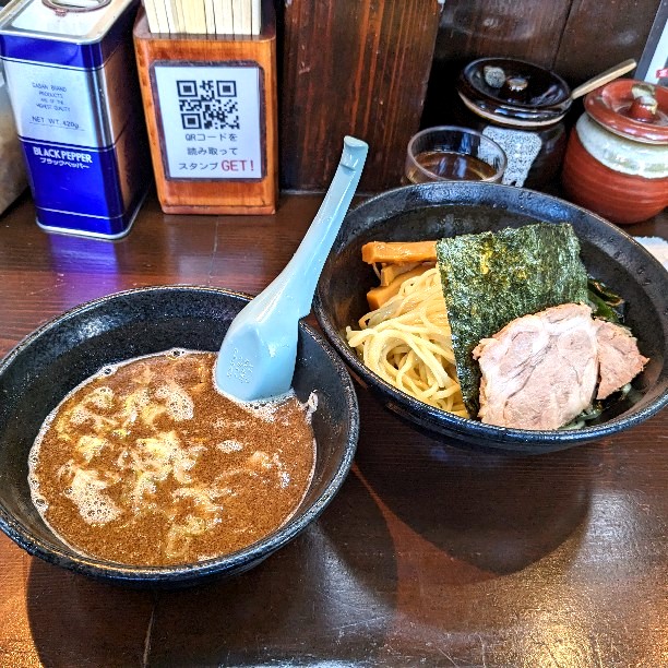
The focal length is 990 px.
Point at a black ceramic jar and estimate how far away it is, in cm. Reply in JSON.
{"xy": [517, 115], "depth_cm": 70.1}
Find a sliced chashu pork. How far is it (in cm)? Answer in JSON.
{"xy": [539, 369], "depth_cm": 56.2}
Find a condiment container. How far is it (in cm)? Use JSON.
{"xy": [620, 152], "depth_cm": 71.1}
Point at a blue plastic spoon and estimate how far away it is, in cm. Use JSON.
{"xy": [286, 298], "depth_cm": 54.1}
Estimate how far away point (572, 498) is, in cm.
56.8
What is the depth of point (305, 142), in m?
0.736
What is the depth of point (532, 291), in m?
0.586
